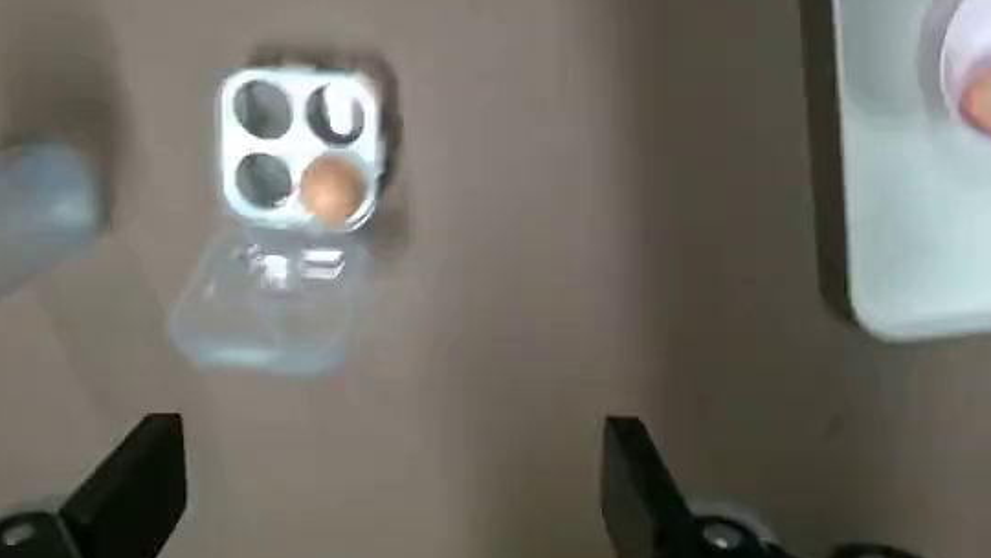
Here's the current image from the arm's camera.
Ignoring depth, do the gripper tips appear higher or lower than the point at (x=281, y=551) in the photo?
The gripper tips are higher in the photo.

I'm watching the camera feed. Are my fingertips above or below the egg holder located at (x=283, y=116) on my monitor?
In the shot, the fingertips are below the egg holder located at (x=283, y=116).

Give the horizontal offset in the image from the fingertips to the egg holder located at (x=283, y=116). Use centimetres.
Looks like 10 cm to the left.

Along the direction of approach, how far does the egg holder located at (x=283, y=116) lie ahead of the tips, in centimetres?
32 cm or so.

